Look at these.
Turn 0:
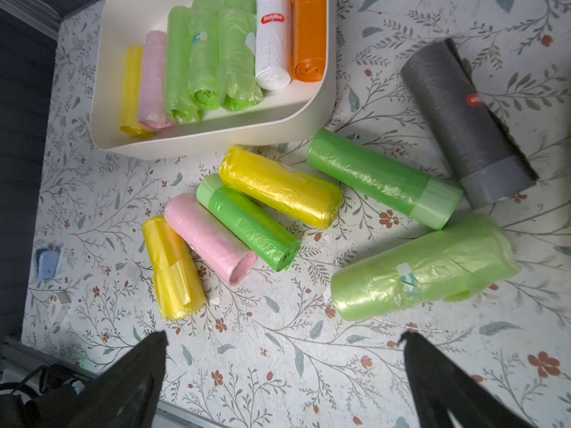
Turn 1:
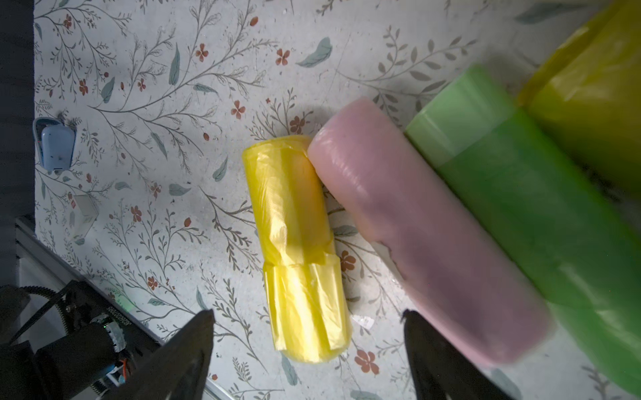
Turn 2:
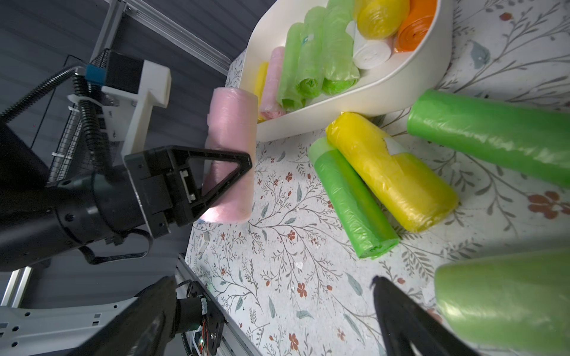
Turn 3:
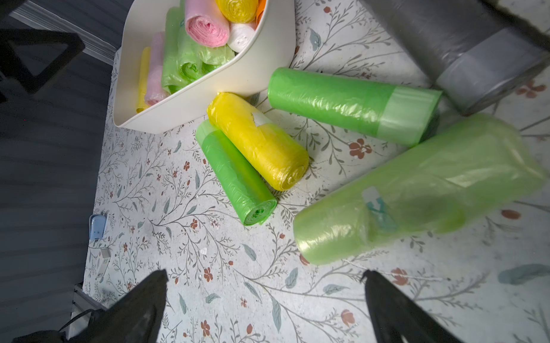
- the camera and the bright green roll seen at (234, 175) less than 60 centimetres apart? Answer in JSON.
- {"estimate": true}
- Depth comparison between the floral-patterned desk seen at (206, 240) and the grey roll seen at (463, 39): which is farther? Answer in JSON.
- {"estimate": "floral-patterned desk"}
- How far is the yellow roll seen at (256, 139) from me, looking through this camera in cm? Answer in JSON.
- {"estimate_cm": 20.6}
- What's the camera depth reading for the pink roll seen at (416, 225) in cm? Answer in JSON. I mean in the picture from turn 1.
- {"estimate_cm": 11.2}
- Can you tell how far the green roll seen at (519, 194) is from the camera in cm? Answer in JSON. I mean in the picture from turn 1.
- {"estimate_cm": 10.0}
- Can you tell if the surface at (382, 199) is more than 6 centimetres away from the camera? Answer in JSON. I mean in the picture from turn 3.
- {"estimate": true}
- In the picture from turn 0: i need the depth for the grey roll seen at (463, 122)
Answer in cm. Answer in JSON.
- {"estimate_cm": 20.7}
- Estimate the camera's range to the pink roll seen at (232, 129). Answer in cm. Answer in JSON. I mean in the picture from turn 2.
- {"estimate_cm": 20.5}
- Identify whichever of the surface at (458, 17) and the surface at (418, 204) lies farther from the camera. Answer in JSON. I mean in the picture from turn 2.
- {"estimate": "surface at (458, 17)"}
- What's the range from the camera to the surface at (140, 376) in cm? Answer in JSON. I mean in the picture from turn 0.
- {"estimate_cm": 8.0}
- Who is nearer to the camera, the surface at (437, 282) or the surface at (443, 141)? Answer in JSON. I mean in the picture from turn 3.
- {"estimate": "surface at (443, 141)"}
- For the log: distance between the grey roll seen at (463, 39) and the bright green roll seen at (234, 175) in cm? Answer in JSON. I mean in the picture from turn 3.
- {"estimate_cm": 21.1}
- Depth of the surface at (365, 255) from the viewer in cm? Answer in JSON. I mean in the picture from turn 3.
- {"estimate_cm": 18.2}
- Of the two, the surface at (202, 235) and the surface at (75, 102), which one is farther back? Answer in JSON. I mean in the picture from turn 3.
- {"estimate": "surface at (75, 102)"}
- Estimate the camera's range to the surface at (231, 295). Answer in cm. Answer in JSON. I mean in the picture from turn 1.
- {"estimate_cm": 21.8}
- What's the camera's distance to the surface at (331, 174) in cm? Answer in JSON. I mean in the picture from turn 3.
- {"estimate_cm": 20.8}
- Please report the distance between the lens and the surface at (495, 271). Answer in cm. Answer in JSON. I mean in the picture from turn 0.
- {"estimate_cm": 18.2}
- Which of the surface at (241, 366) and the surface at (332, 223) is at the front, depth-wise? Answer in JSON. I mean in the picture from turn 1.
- {"estimate": "surface at (332, 223)"}
